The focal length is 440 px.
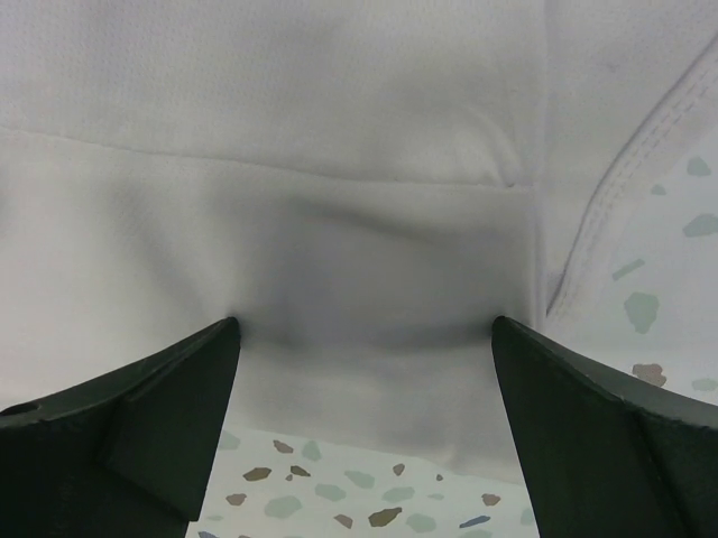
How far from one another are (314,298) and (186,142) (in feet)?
0.195

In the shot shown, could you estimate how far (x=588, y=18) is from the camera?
0.344 feet

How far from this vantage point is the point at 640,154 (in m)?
0.123

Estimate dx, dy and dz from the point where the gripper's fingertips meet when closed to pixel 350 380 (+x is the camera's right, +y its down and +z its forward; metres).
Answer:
(-0.005, 0.021, 0.014)

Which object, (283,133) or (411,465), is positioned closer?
(283,133)

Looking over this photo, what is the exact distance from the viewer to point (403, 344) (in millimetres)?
154

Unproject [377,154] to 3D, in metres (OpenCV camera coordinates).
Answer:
(0.003, -0.033, 0.120)

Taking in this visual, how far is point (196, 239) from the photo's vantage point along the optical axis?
13.3 centimetres

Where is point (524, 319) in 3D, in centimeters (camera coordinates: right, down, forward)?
(5.3, 1.5, 14.9)

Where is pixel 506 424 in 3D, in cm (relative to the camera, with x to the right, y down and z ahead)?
(5.5, 5.9, 17.6)

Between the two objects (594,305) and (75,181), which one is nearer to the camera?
(75,181)

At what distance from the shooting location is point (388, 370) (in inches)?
6.31

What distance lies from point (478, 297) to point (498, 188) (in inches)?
1.46

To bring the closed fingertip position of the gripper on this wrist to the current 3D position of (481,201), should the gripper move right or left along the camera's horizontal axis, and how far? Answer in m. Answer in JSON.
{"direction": "right", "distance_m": 0.034}

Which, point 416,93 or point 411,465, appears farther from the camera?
point 411,465

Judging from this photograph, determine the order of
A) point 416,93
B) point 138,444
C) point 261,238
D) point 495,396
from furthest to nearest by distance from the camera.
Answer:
point 495,396, point 261,238, point 416,93, point 138,444

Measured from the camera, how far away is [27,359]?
157 millimetres

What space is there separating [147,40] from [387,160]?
6.5 centimetres

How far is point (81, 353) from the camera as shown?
0.510ft

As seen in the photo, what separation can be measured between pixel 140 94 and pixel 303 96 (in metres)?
0.041

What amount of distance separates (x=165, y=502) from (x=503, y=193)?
0.115 metres

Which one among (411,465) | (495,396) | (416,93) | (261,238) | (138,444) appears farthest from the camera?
(411,465)

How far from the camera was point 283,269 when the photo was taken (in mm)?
139

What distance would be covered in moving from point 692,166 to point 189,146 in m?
0.141

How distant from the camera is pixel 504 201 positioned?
127 millimetres

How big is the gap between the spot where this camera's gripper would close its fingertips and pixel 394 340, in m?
0.012

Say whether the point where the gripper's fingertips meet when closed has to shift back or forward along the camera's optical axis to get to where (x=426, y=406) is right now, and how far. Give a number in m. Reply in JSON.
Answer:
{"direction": "forward", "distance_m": 0.021}
